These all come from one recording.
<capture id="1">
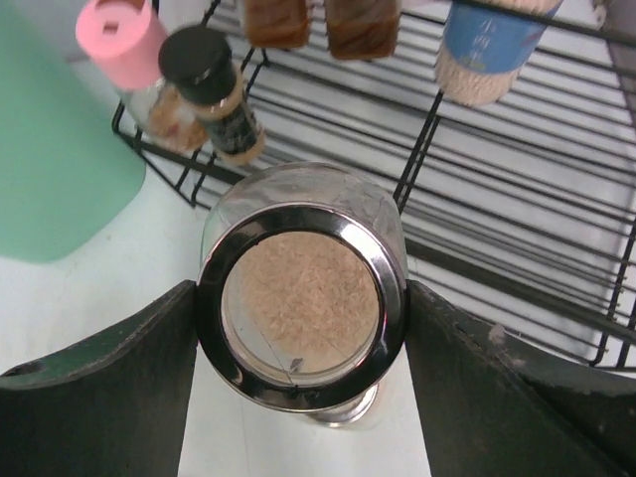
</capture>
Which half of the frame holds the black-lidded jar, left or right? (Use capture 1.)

left

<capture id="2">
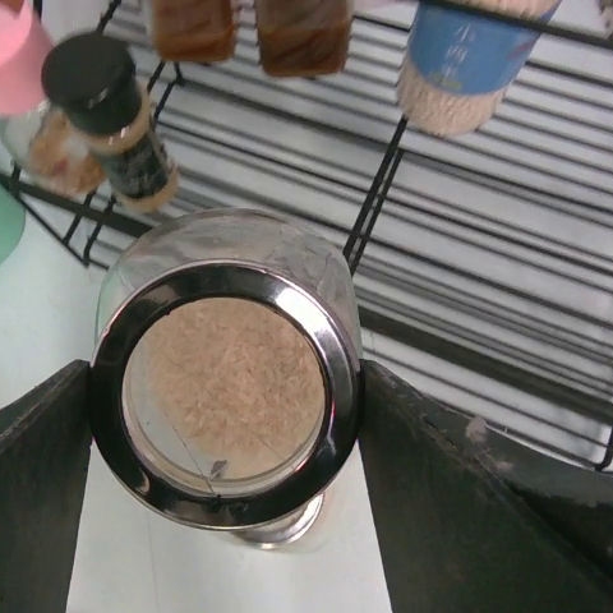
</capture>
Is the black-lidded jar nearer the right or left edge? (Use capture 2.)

left

